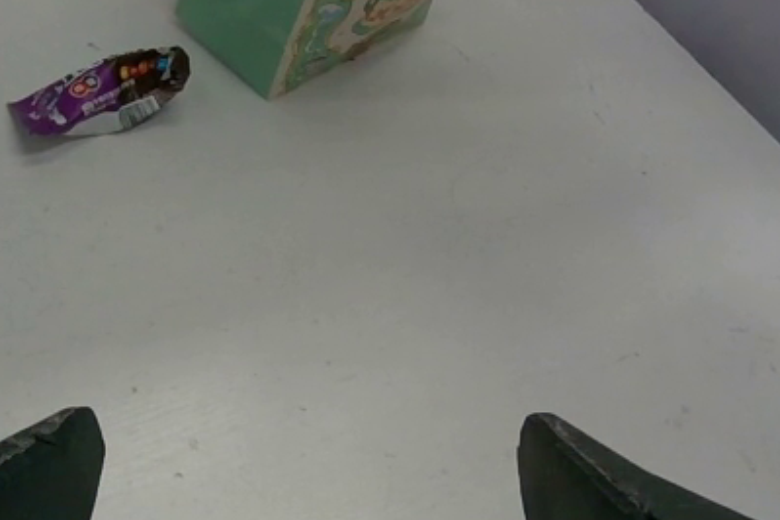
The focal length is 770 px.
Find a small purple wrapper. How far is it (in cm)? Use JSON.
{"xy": [116, 94], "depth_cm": 50.7}
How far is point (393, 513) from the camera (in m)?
0.423
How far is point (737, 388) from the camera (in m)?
0.542
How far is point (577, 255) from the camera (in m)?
0.576
